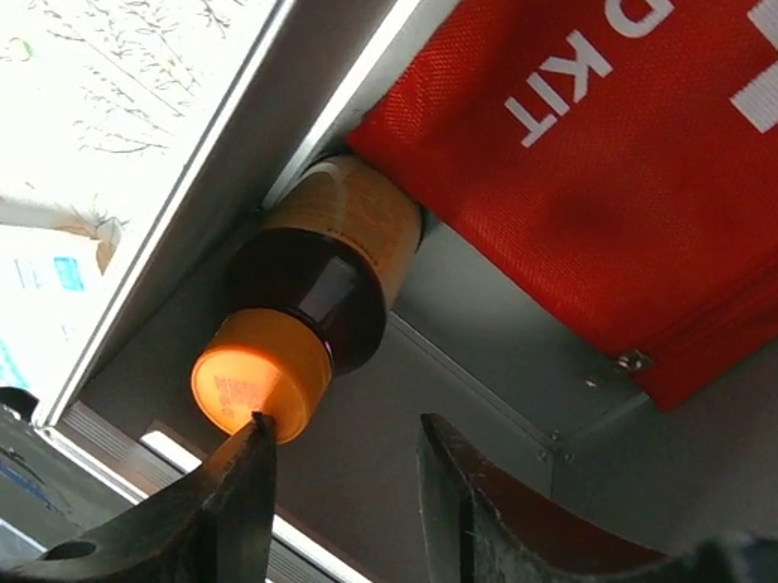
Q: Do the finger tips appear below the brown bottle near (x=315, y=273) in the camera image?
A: Yes.
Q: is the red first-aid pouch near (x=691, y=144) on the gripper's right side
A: Yes.
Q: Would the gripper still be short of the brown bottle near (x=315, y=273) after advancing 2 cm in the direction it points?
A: Yes.
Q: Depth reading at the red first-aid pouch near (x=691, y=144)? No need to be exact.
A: 17 cm.
